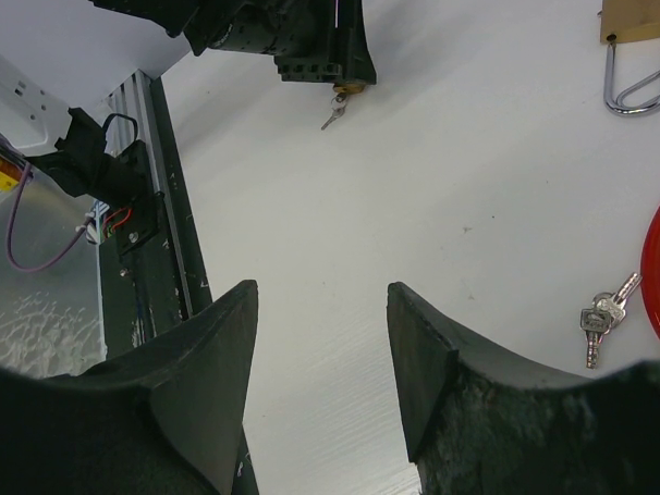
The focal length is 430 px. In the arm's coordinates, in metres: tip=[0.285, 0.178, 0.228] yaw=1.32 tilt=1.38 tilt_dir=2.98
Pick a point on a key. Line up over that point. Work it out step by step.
Key: pixel (597, 321)
Going straight down, the gripper lands at: (457, 384)
Offset right in the image ≈ 0.102 m
Offset up in the image ≈ 0.032 m
Image right, in the arm's axes = (cos(yaw), sin(yaw)) = (cos(1.32), sin(1.32)) = (0.248, 0.969)
Image up, in the arm's axes = (-sin(yaw), cos(yaw)) = (-0.969, 0.248)
Move = offset right × image right + offset up × image up = 0.102 × (0.248, 0.969) + 0.032 × (-0.969, 0.248) = (-0.006, 0.107) m
Goal = tip + move = (0.285, 0.178) + (-0.006, 0.107) = (0.279, 0.285) m
Length of the move = √((-0.006)² + 0.107²) = 0.107 m
Already lined up (within 0.02 m)? 0.107 ≥ 0.02, so no
